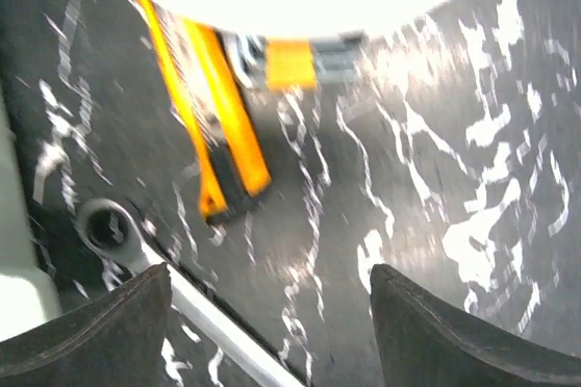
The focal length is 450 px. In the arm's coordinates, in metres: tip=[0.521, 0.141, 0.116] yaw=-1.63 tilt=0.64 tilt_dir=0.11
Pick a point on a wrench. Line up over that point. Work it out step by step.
Wrench: pixel (109, 230)
Going straight down, the gripper lands at: (290, 208)
Error right in the picture ≈ -0.098 m
Error up in the picture ≈ -0.013 m
Picture right, in the arm's axes = (cos(yaw), sin(yaw)) = (cos(-1.63), sin(-1.63)) = (-0.059, -0.998)
Picture up, in the arm's axes = (-sin(yaw), cos(yaw)) = (0.998, -0.059)
Move = error right × picture right + error up × picture up = -0.098 × (-0.059, -0.998) + (-0.013) × (0.998, -0.059) = (-0.007, 0.099) m
Target = tip + move = (0.521, 0.141) + (-0.007, 0.099) = (0.514, 0.240) m
Length of the move = √((-0.007)² + 0.099²) = 0.099 m
Lined up already (within 0.02 m)? 0.099 ≥ 0.02, so no
